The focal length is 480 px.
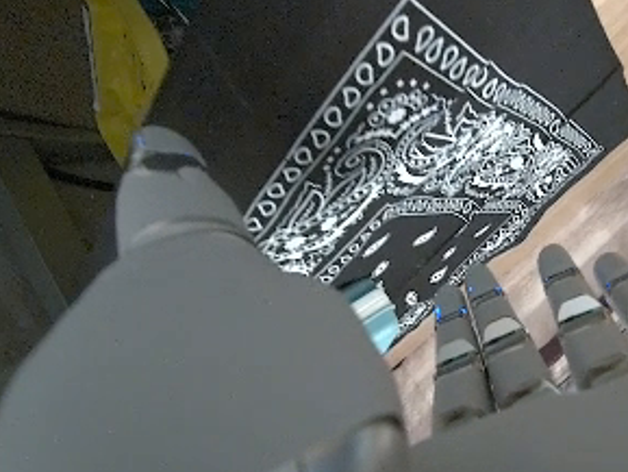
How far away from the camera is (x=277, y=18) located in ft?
0.48

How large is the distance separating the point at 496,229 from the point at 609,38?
0.24 m

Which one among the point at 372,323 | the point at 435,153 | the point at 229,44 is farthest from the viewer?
the point at 372,323

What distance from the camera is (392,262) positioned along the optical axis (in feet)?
1.22

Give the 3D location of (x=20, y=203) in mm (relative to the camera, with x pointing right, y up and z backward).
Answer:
(-560, 51, -1197)

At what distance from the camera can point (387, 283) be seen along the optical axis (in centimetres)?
41.5

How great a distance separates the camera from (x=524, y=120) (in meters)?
0.29

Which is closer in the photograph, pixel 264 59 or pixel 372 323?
pixel 264 59

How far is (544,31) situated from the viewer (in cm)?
21.2

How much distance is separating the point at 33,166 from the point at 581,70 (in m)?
1.24

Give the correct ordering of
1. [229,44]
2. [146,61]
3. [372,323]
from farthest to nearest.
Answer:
[146,61], [372,323], [229,44]

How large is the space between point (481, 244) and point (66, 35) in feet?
3.45

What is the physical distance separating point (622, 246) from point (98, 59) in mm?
1114

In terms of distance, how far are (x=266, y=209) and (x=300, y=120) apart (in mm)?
45

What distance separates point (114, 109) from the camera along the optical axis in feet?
4.11

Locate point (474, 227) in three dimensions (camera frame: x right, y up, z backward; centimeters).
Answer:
(15.3, 0.8, -44.2)

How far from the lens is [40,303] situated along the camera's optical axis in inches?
46.02

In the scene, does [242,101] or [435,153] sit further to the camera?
[435,153]

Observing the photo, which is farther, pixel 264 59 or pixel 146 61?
pixel 146 61

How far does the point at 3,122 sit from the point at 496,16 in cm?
128.6

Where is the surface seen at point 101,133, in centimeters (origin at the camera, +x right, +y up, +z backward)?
(-46.2, 20.9, -133.5)

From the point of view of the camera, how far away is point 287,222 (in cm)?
23.5

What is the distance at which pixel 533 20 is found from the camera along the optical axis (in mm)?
200
